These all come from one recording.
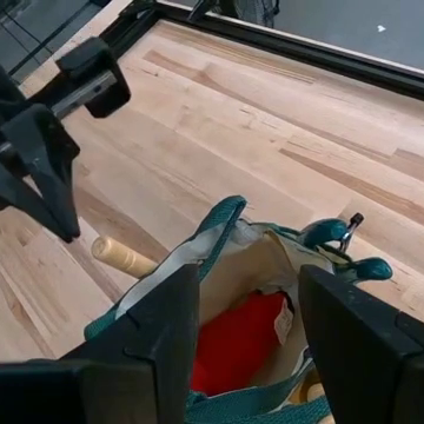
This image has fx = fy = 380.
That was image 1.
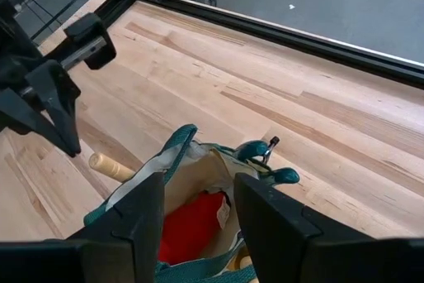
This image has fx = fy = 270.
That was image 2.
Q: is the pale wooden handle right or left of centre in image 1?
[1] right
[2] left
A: [2] left
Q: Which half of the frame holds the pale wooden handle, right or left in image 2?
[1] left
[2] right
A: [1] left
